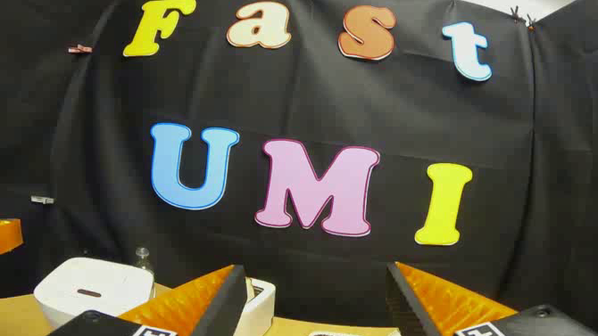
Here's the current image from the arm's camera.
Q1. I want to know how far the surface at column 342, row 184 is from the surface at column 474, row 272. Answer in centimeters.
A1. 60.3 cm

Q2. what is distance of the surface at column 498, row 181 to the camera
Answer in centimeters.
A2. 83.7 cm

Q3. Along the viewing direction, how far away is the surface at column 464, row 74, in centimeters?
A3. 89.0 cm

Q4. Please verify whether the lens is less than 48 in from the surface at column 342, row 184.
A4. Yes

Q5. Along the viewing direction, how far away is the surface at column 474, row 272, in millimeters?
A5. 814 mm

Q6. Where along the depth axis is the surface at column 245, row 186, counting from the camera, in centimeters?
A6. 91.0 cm

